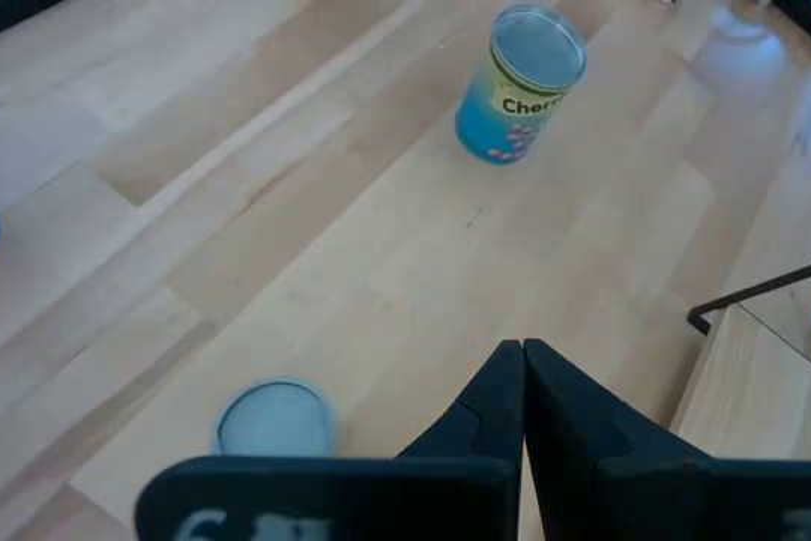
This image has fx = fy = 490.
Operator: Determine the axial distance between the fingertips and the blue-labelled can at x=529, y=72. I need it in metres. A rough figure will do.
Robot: Along the gripper's pointing direction, the blue-labelled can at x=529, y=72 lies ahead of the fingertips by 0.24 metres.
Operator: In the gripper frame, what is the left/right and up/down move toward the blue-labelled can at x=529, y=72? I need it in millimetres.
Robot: Aligning the claw with the blue-labelled can at x=529, y=72 in the gripper's own frame takes 26 millimetres right and 71 millimetres up.
